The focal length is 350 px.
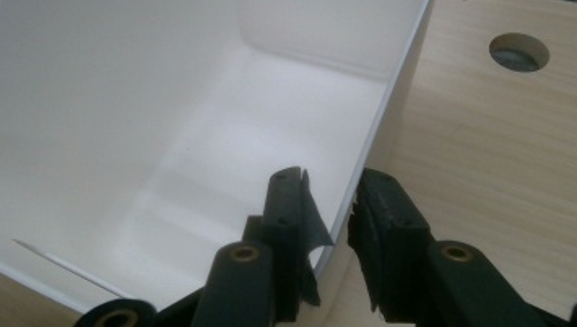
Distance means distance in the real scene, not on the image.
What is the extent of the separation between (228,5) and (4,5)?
0.525ft

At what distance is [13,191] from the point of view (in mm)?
209

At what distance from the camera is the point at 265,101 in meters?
0.299

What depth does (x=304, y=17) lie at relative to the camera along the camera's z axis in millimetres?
288

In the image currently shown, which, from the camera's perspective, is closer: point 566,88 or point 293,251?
point 293,251

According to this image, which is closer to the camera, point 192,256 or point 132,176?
point 192,256

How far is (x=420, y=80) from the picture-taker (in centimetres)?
30.0

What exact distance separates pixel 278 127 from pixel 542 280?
20.7 centimetres

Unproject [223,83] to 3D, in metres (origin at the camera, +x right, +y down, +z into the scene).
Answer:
(-0.057, -0.070, 0.313)

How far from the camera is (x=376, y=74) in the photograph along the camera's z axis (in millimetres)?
294

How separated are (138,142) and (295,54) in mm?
151

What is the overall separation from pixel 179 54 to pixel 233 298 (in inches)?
10.18

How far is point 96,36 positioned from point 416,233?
23.3cm

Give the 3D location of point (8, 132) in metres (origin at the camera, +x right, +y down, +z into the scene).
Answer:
(-0.156, -0.017, 0.200)

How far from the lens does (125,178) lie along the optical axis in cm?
26.5

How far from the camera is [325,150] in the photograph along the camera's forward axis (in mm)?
269

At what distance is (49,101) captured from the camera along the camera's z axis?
213 mm

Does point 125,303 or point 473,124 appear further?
point 473,124

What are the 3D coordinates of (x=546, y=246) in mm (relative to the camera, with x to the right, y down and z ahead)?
(167, 54, 221)

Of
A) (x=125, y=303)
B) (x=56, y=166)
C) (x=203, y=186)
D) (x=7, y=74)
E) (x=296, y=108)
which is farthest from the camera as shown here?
(x=296, y=108)

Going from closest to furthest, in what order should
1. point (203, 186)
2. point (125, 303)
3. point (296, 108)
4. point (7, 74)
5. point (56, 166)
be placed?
point (125, 303)
point (7, 74)
point (56, 166)
point (203, 186)
point (296, 108)

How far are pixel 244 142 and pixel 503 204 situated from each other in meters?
0.193

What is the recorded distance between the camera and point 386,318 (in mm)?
76
